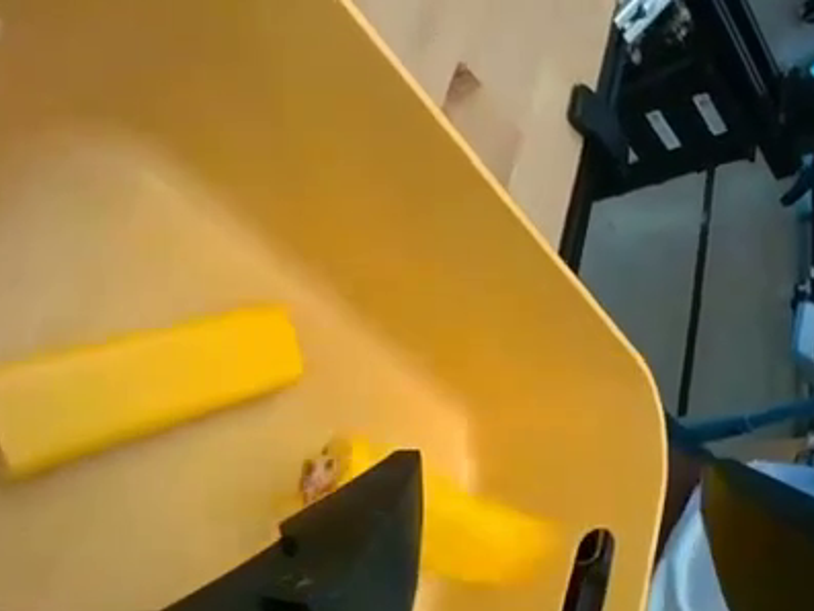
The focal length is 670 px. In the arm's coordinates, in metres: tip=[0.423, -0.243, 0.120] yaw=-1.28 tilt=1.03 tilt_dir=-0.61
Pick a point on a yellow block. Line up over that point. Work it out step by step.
Yellow block: at (74, 400)
Going straight down, the gripper lands at: (204, 502)
Error right in the picture ≈ -0.040 m
Error up in the picture ≈ 0.021 m
Picture right, in the arm's axes = (cos(yaw), sin(yaw)) = (cos(-1.28), sin(-1.28)) = (0.287, -0.958)
Picture up, in the arm's axes = (-sin(yaw), cos(yaw)) = (0.958, 0.287)
Move = error right · picture right + error up · picture up = -0.040 · (0.287, -0.958) + 0.021 · (0.958, 0.287) = (0.009, 0.044) m
Goal = tip + move = (0.423, -0.243) + (0.009, 0.044) = (0.432, -0.199) m
Distance to move = √(0.009² + 0.044²) = 0.045 m
Lined up before the move (within 0.02 m)? 0.045 ≥ 0.02, so no
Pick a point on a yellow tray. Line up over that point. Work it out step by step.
Yellow tray: at (138, 165)
Going straight down, the gripper lands at: (204, 502)
Error right in the picture ≈ -0.027 m
Error up in the picture ≈ 0.087 m
Picture right, in the arm's axes = (cos(yaw), sin(yaw)) = (cos(-1.28), sin(-1.28)) = (0.287, -0.958)
Picture up, in the arm's axes = (-sin(yaw), cos(yaw)) = (0.958, 0.287)
Move = error right · picture right + error up · picture up = -0.027 · (0.287, -0.958) + 0.087 · (0.958, 0.287) = (0.076, 0.051) m
Goal = tip + move = (0.423, -0.243) + (0.076, 0.051) = (0.499, -0.192) m
Distance to move = √(0.076² + 0.051²) = 0.092 m
Lined up before the move (within 0.02 m)? 0.092 ≥ 0.02, so no
